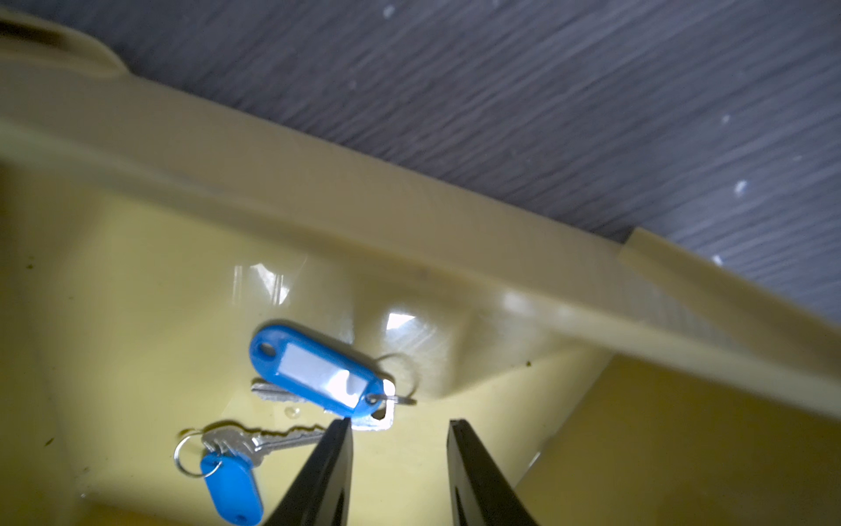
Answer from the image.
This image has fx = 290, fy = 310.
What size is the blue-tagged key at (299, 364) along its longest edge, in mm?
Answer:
50 millimeters
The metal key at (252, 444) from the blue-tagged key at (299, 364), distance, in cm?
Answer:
5.1 centimeters
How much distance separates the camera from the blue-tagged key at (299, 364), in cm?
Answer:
10.2 centimeters
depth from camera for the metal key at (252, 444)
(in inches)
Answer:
4.8 inches
